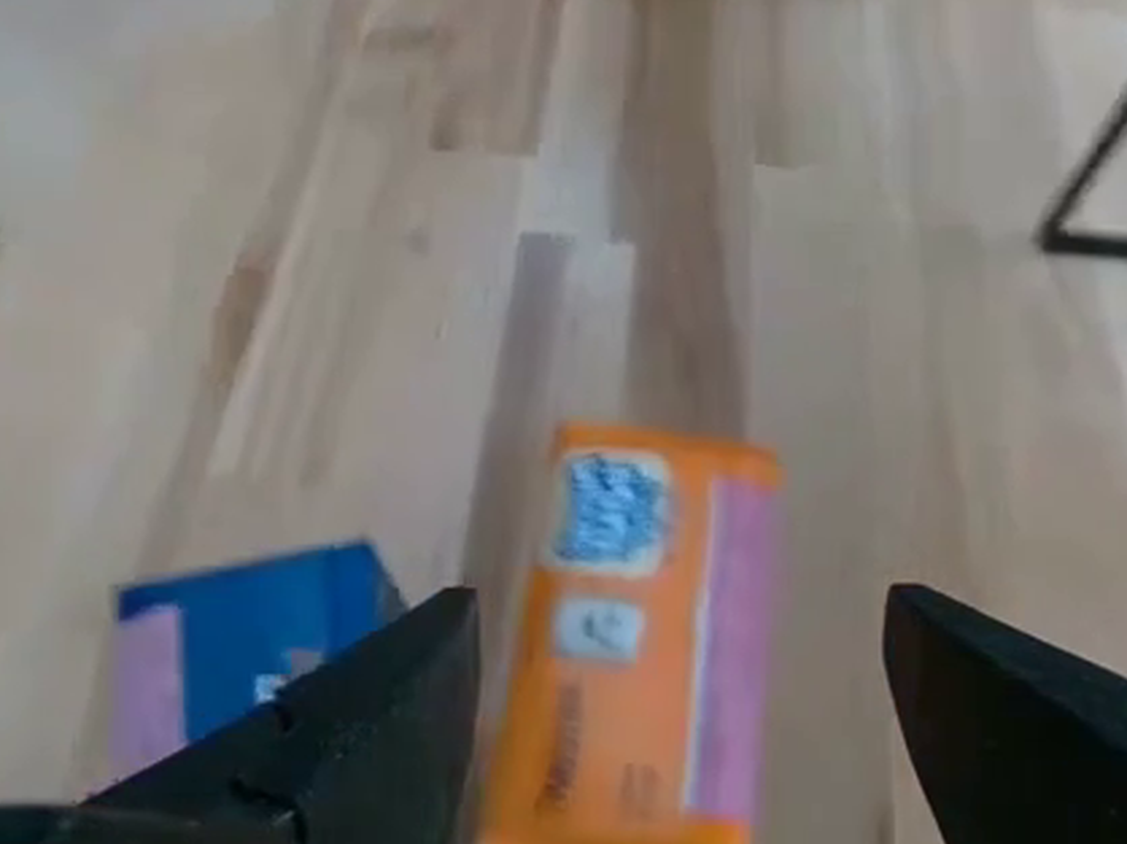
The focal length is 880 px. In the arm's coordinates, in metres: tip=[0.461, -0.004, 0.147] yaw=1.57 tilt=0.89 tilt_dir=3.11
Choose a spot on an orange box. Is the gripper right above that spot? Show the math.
Orange box: pixel (621, 659)
Going straight down, the gripper lands at: (675, 678)
Offset right in the image ≈ -0.008 m
Offset up in the image ≈ 0.002 m
Image right, in the arm's axes = (cos(yaw), sin(yaw)) = (cos(1.57), sin(1.57)) = (0.001, 1.000)
Image up, in the arm's axes = (-sin(yaw), cos(yaw)) = (-1.000, 0.001)
Move = offset right × image right + offset up × image up = -0.008 × (0.001, 1.000) + 0.002 × (-1.000, 0.001) = (-0.002, -0.008) m
Goal = tip + move = (0.461, -0.004) + (-0.002, -0.008) = (0.459, -0.012) m
Distance to move = √((-0.002)² + (-0.008)²) = 0.008 m
Lined up (within 0.02 m)? 0.008 < 0.02, so yes
